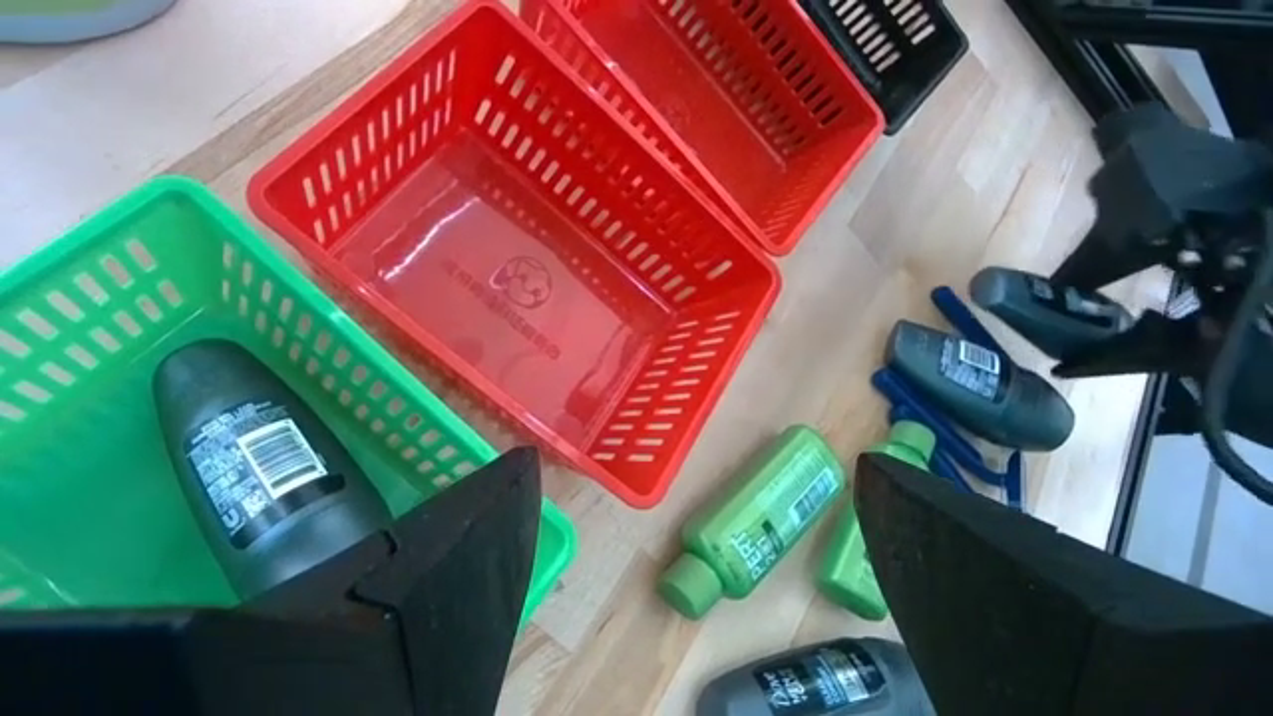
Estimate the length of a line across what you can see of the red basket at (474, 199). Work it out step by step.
Physical span ≈ 15.1 cm
Opposite edges: (359, 90), (704, 419)
Span in pixels = √((704 − 359)² + (419 − 90)²) = 477 px
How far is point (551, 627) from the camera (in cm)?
24.2
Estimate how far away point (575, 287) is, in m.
0.275
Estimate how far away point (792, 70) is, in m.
0.314
